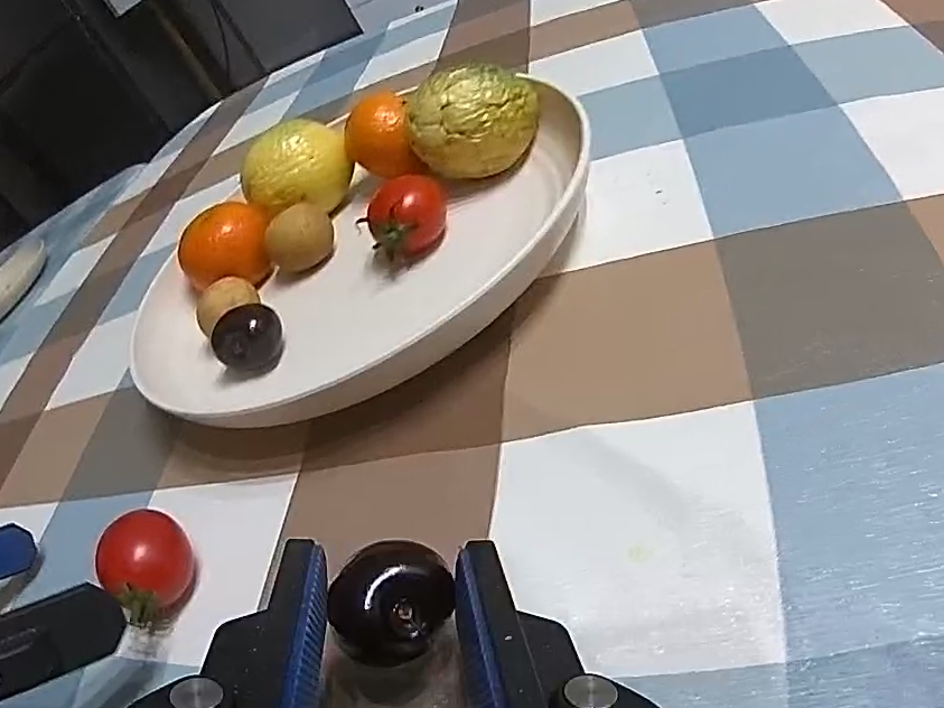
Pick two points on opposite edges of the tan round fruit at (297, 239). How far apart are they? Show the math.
Physical size ≈ 2.9 cm
Edge pixels: (267, 253), (332, 223)
Apparent size = √((332 - 267)² + (253 - 223)²) = 72 px
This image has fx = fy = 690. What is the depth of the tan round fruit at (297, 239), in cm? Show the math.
Distance = focal length · physical size / apparent size = 690 · 2.9 / 72 = 27.8 cm
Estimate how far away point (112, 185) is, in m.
1.06
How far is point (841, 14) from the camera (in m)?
0.24
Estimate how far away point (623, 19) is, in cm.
34.0
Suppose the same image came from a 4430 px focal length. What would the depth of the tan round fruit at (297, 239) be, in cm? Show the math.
Distance = focal length · physical size / apparent size = 4430 · 2.9 / 72 = 178.4 cm
